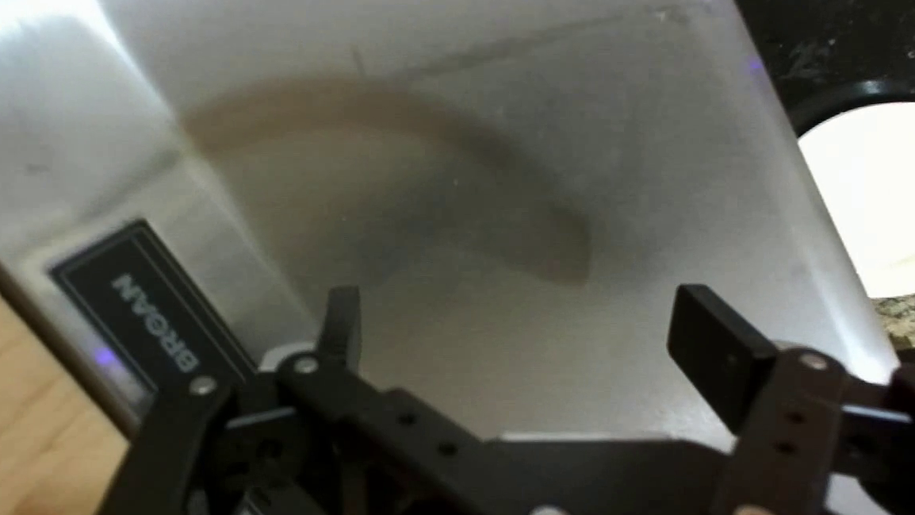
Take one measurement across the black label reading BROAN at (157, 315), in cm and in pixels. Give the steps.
Actual size ~ 2.8 cm
Edge pixels: (113, 350), (195, 287)
Size in the image = sqrt((195 - 113)**2 + (350 - 287)**2) = 103 px
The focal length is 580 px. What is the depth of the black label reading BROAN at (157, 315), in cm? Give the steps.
Depth = focal length * actual size / size in the image = 580 * 2.8 / 103 = 15.8 cm
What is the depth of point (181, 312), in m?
0.155
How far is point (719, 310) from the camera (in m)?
0.141
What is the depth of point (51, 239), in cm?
13.6
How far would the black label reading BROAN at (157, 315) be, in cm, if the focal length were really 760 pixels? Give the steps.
Depth = focal length * actual size / size in the image = 760 * 2.8 / 103 = 20.7 cm
